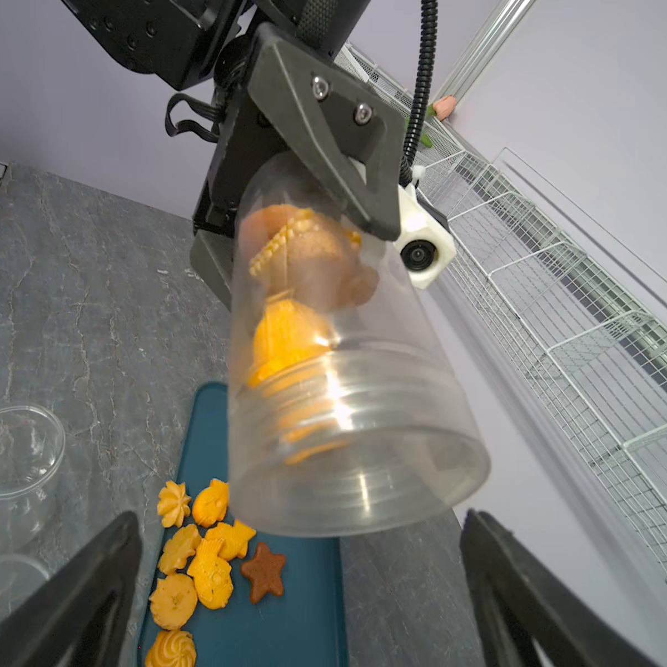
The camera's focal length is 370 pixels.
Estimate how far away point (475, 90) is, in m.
0.75
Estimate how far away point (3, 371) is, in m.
0.39
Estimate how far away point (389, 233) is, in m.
0.12
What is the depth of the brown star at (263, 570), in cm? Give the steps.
Physical span ≈ 4.5 cm
Endpoints: (244, 576), (284, 564)
Span in the image = √((284 - 244)² + (576 - 564)²) = 42 px
Distance = focal length × physical span / span in the image = 370 × 4.5 / 42 = 39.6 cm
